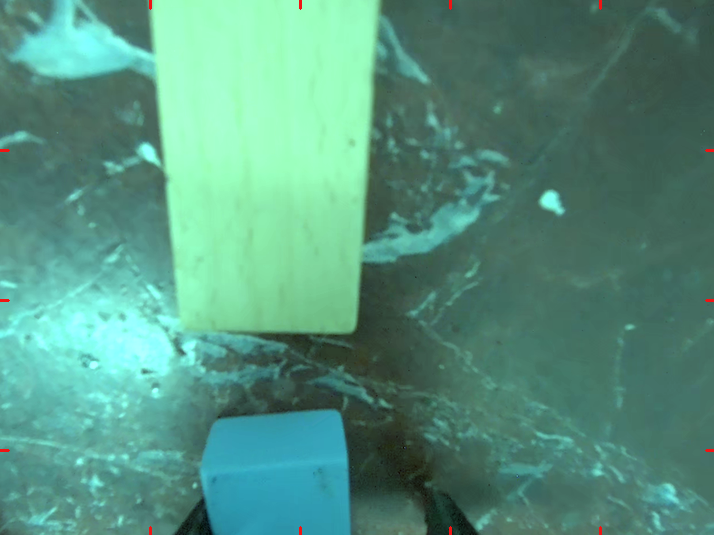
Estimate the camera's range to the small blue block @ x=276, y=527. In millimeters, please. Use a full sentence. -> The camera is separated from the small blue block @ x=276, y=527 by 80 mm.
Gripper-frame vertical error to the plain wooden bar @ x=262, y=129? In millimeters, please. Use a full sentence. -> The gripper's vertical error to the plain wooden bar @ x=262, y=129, expressed in its own frame, is 82 mm up.
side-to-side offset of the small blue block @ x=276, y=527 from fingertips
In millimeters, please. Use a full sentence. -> For the fingers to line up with the small blue block @ x=276, y=527, the hand should shift 10 mm left.
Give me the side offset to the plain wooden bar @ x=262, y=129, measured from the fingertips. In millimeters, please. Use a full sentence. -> The lateral offset of the plain wooden bar @ x=262, y=129 from the gripper fingertips is 9 mm left.
